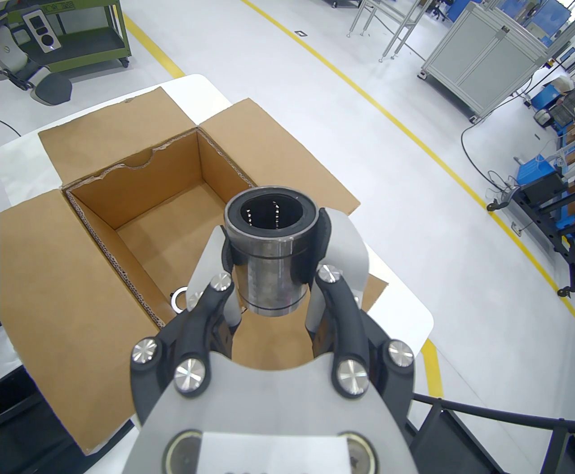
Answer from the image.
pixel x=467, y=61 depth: 7.2 ft
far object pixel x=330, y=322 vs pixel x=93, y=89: pixel x=93, y=89
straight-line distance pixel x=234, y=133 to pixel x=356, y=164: 4.7 ft
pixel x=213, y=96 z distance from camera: 2.1 ft
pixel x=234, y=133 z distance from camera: 1.3 ft
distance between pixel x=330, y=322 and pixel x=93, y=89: 6.9 ft
